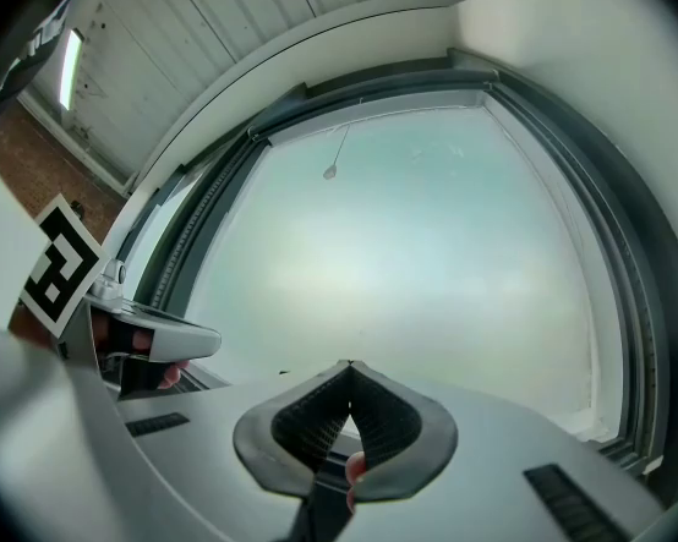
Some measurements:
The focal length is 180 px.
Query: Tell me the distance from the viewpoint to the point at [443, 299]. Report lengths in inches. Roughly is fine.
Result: 8
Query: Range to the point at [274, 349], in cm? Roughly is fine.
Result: 25
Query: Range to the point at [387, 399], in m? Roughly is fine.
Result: 0.07
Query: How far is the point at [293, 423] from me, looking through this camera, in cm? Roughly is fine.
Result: 6
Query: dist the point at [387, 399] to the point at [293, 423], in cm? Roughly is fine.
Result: 4
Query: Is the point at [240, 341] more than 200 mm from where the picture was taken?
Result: yep
